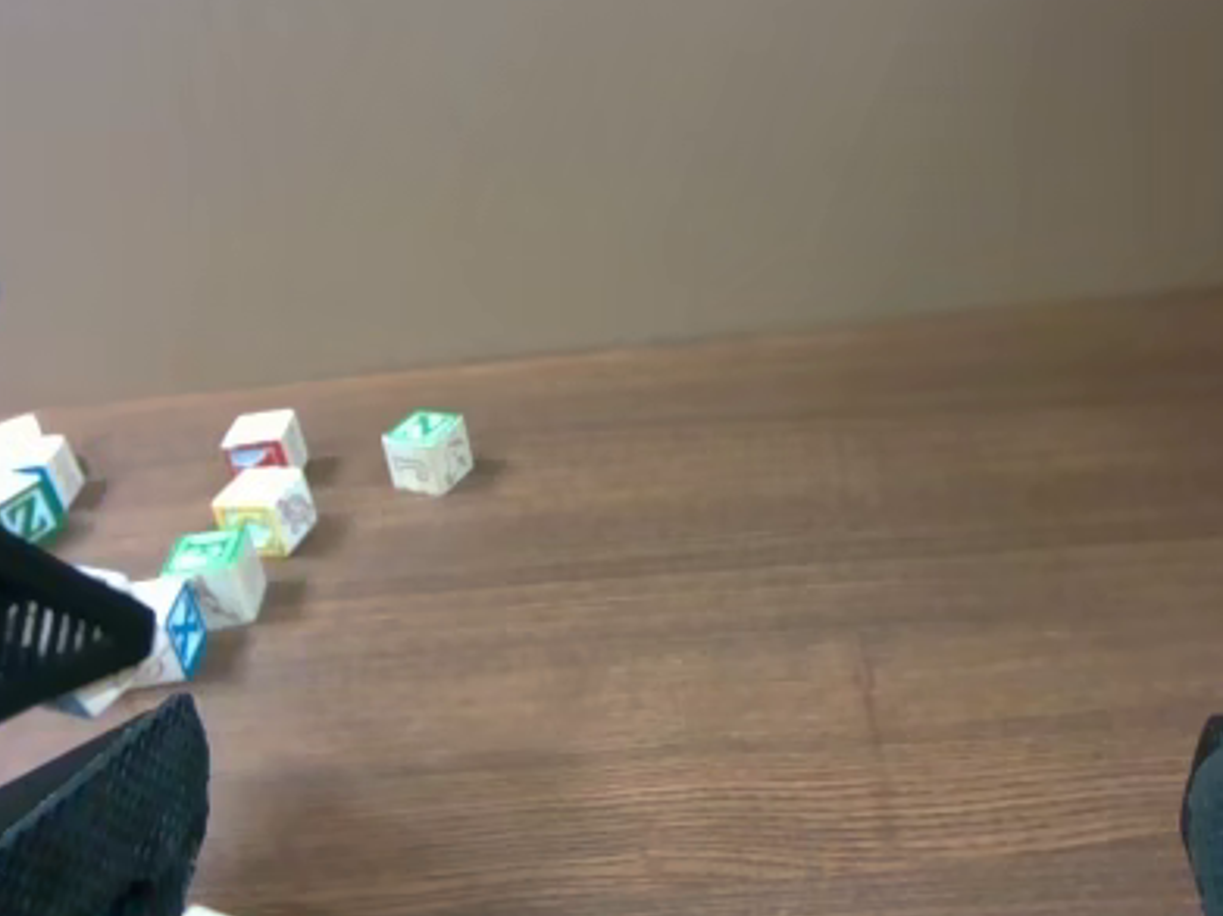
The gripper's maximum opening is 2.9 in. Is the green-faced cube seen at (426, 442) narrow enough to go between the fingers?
yes
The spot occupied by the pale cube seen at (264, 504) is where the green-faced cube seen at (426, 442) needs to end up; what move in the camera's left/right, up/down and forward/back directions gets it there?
left: 2.4 in, then down: 1.0 in, then back: 1.5 in
